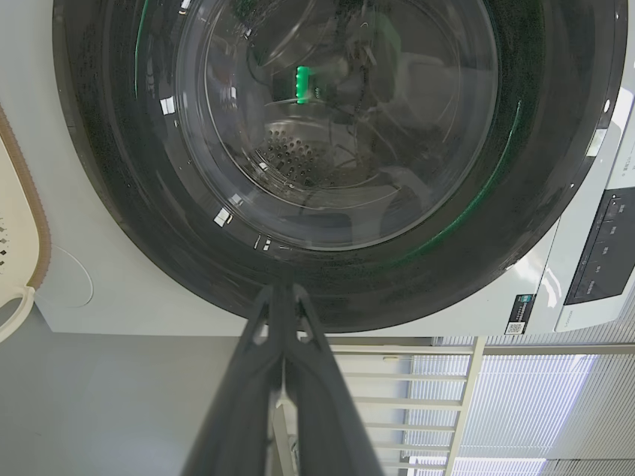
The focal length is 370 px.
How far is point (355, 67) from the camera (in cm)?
33.1
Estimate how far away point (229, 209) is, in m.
0.379
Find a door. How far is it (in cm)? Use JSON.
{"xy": [533, 194], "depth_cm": 30.2}
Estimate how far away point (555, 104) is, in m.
0.270
